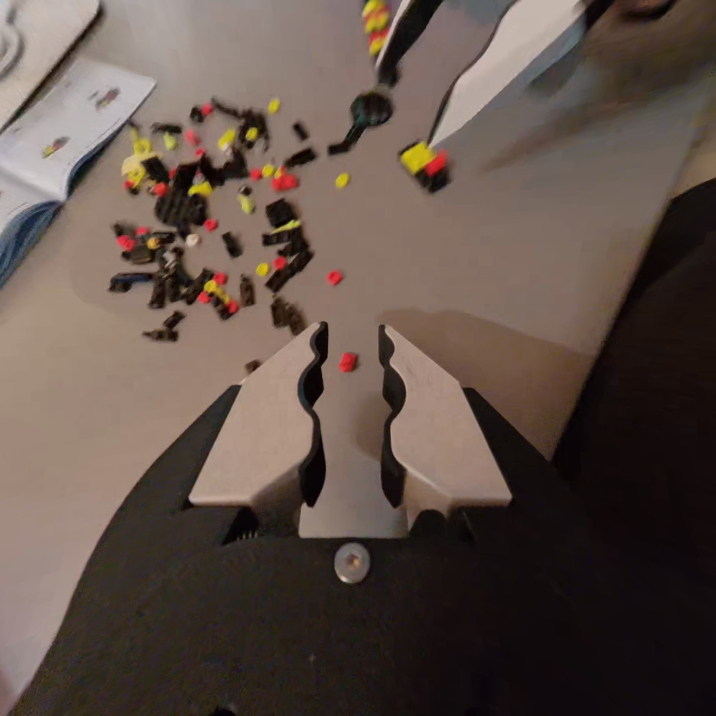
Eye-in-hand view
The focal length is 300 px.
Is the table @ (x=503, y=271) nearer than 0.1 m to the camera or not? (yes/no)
No.
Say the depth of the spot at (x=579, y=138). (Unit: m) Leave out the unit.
0.196
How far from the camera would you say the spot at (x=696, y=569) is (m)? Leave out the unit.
0.087
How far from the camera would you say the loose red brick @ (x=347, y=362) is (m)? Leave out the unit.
0.177
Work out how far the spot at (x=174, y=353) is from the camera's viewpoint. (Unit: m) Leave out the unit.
0.202
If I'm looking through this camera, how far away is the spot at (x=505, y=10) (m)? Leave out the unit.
0.117
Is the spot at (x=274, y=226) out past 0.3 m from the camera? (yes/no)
No.
